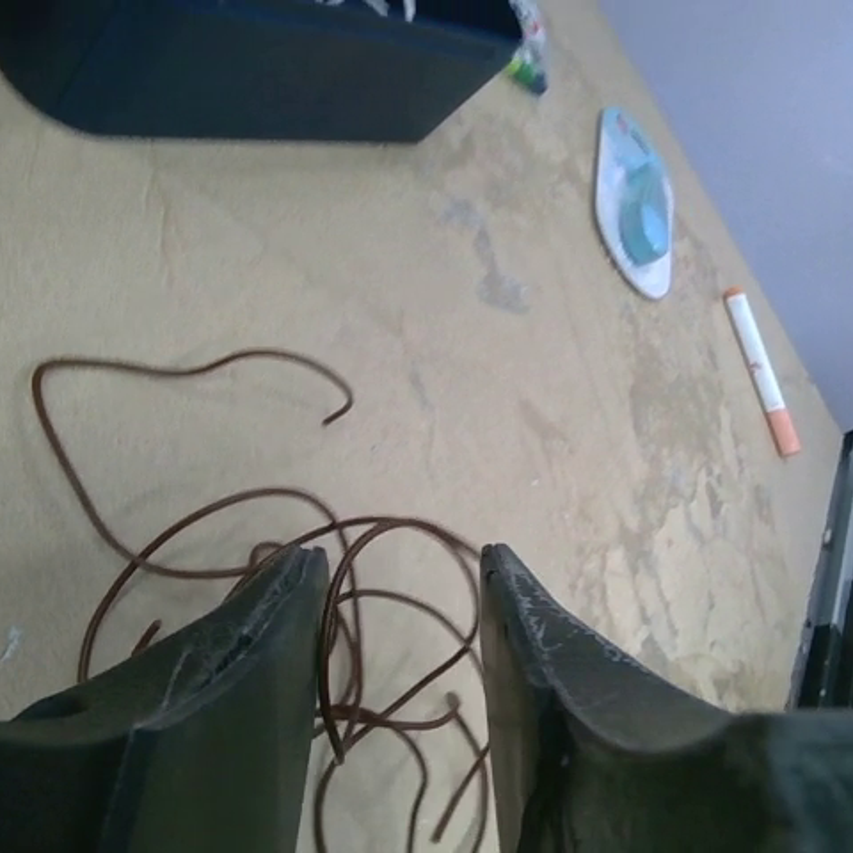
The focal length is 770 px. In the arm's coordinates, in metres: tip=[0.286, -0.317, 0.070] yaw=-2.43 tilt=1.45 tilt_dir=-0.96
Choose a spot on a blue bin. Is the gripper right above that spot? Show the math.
Blue bin: pixel (192, 70)
Spot straight below the gripper: (244, 637)
Gap right in the picture: about -0.059 m
Gap up in the picture: about 0.130 m
Picture right, in the arm's axes = (cos(yaw), sin(yaw)) = (cos(-2.43), sin(-2.43)) = (-0.757, -0.653)
Picture up, in the arm's axes = (-sin(yaw), cos(yaw)) = (0.653, -0.757)
Move = gap right * picture right + gap up * picture up = -0.059 * (-0.757, -0.653) + 0.130 * (0.653, -0.757) = (0.130, -0.060) m
New position = tip + move = (0.286, -0.317) + (0.130, -0.060) = (0.416, -0.377) m
Distance to move = sqrt(0.130^2 + (-0.060)^2) = 0.143 m
Lined up (within 0.02 m)? 0.143 >= 0.02, so no
